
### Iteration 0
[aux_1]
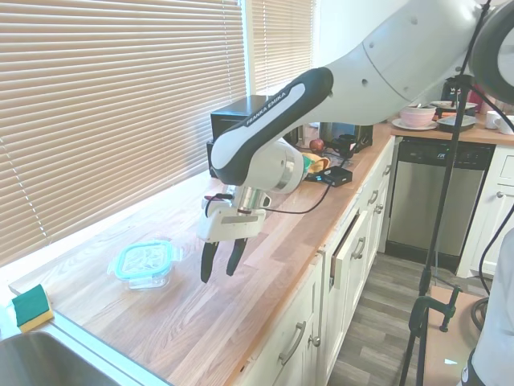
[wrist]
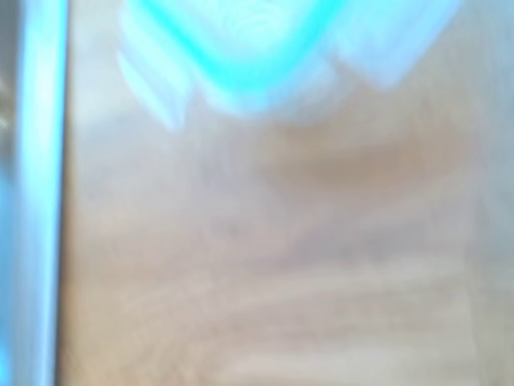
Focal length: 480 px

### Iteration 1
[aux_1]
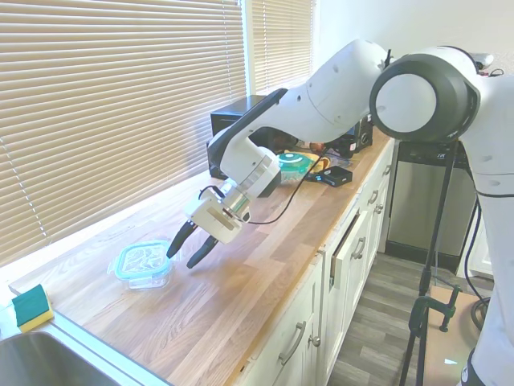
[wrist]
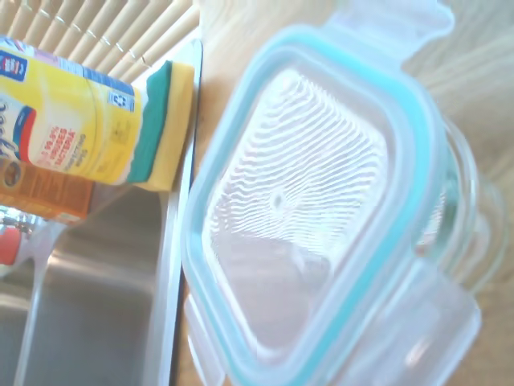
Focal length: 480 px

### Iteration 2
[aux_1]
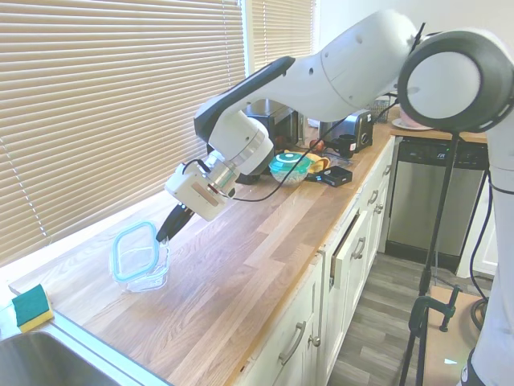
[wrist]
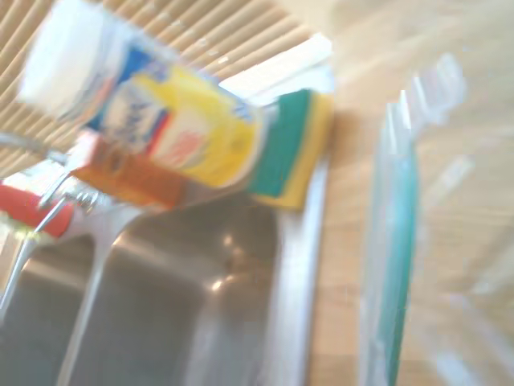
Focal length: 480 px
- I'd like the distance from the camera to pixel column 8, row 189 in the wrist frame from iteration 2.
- Approximately 78.2 cm
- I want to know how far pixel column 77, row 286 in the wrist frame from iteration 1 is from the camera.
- Approximately 66.7 cm
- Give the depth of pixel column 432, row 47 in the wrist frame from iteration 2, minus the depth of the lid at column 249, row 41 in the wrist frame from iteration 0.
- 11.7 cm
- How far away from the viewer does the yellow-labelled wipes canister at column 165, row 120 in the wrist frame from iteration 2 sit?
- Approximately 43.2 cm
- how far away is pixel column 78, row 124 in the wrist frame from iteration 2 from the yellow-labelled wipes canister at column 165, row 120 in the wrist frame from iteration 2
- Approximately 7.4 cm
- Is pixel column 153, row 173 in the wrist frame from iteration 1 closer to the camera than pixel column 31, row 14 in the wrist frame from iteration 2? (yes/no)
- Yes
